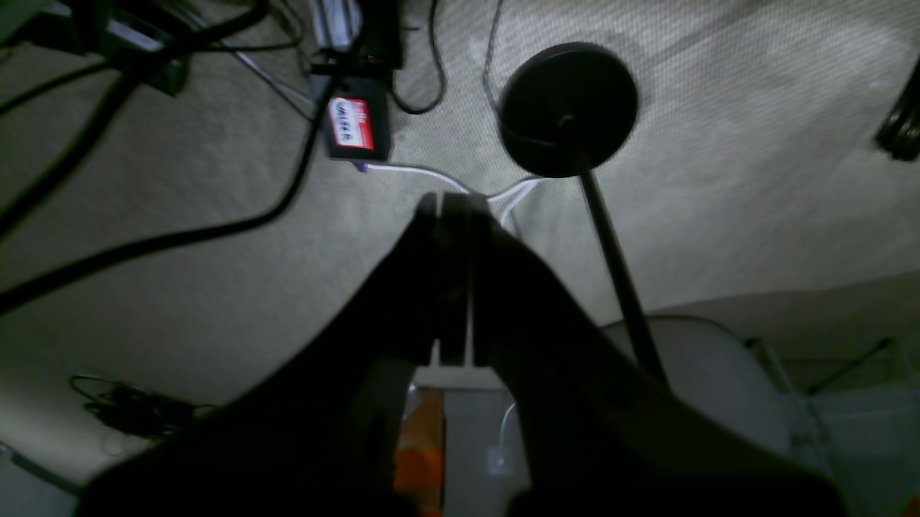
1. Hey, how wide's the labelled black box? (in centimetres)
~9.7 cm
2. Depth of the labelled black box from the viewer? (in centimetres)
~56.6 cm
